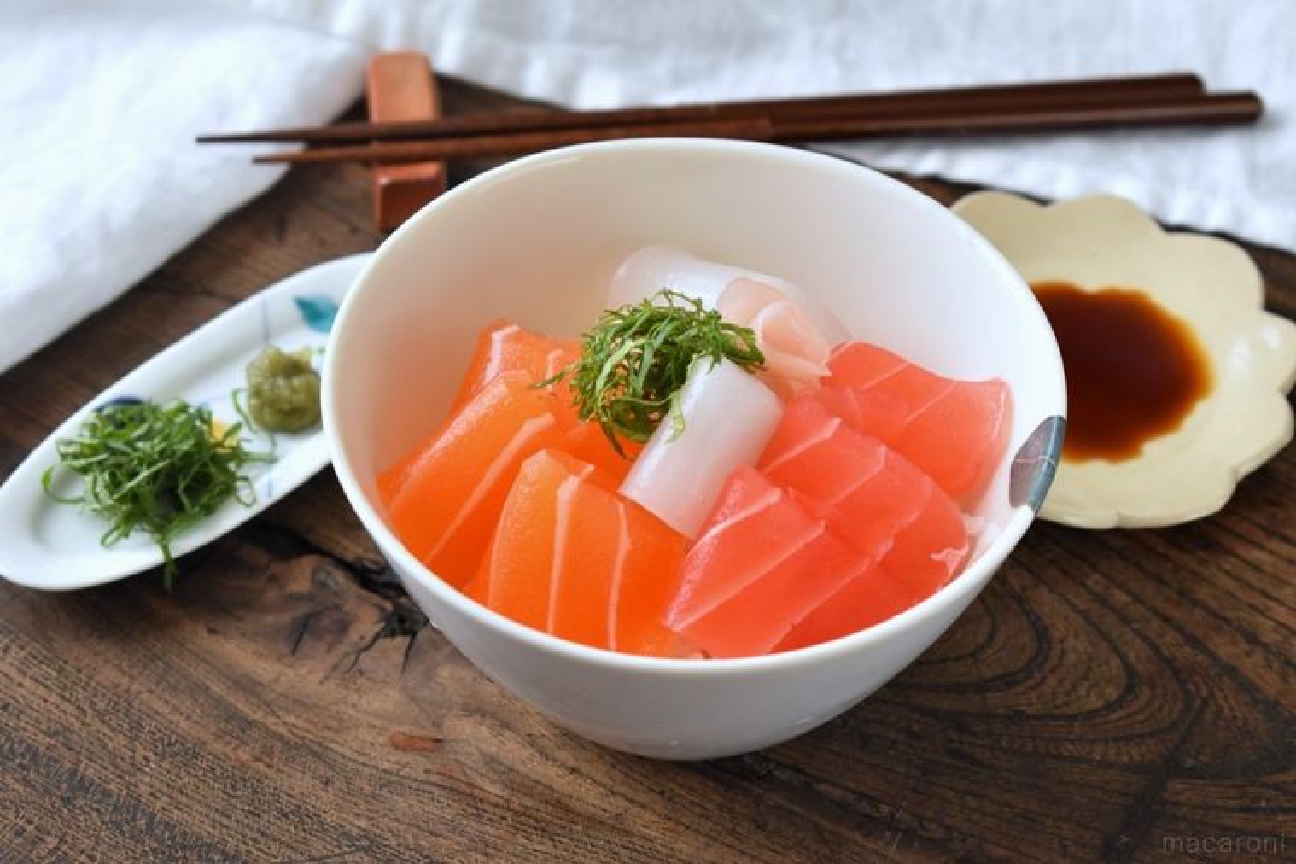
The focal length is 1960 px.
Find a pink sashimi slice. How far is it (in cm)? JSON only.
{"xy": [864, 518], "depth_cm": 32.3}
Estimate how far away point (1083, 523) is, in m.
0.38
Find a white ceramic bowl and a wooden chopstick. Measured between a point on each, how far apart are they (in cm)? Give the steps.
White ceramic bowl: at (564, 284), depth ≈ 38.1 cm
Wooden chopstick: at (724, 113), depth ≈ 45.4 cm
Difference in the image plane ≈ 5.6 cm
Depth difference = 45.4 - 38.1 = 7.3 cm
Total distance = √(difference in the image plane² + depth difference²) = √(5.6² + 7.3²) = 9.2 cm
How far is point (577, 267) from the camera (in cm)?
37.9
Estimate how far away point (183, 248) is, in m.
0.44
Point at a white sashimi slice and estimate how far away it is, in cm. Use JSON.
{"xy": [706, 284], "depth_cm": 36.1}
